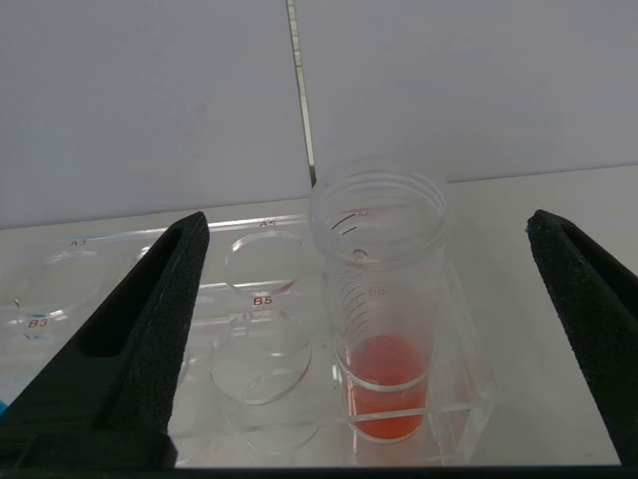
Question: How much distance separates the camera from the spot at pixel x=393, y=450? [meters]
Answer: Looks like 0.181 m.

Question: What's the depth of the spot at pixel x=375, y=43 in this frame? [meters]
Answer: The camera is 0.225 m from the spot at pixel x=375, y=43.

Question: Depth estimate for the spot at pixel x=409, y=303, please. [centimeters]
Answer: Looks like 21.4 cm.

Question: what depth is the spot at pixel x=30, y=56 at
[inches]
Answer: I'd say 8.8 in.

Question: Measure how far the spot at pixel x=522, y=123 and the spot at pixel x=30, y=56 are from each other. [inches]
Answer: Estimated: 11.0 in.

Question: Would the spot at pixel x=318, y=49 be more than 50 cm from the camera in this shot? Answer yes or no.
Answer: no

